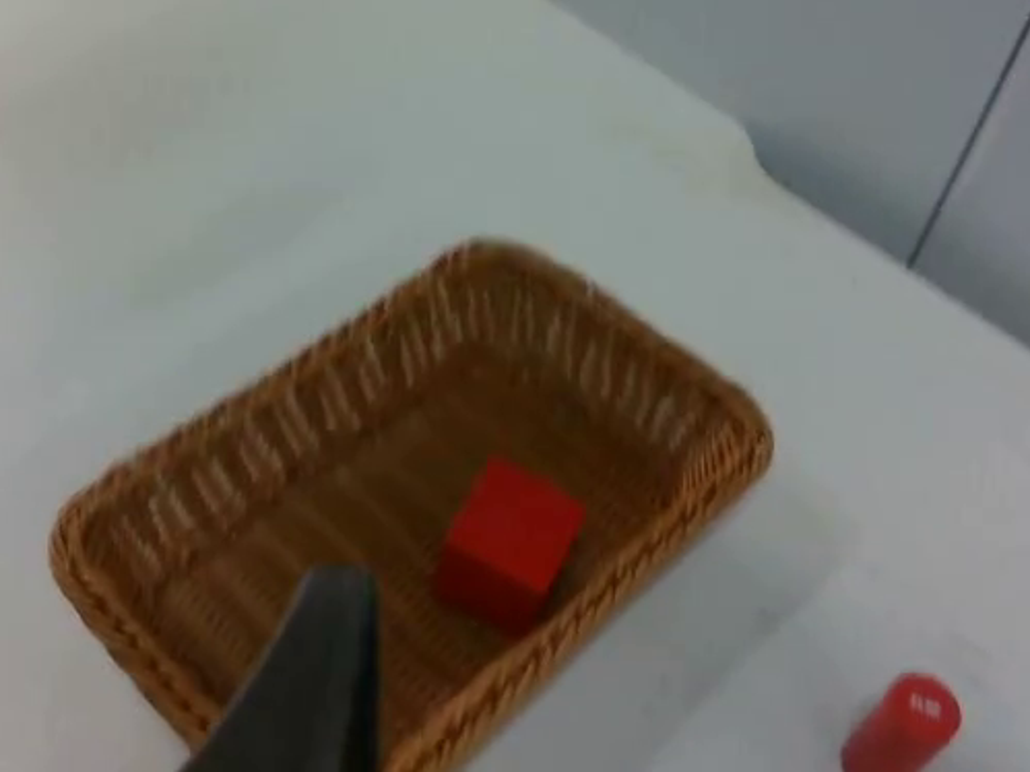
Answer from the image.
- the cube breadth: 5.0 cm.
- the cube tip-to-tip length: 7.1 cm.
- point-to-point distance the cylinder at (903, 729)–the basket at (143, 535): 32.7 cm.
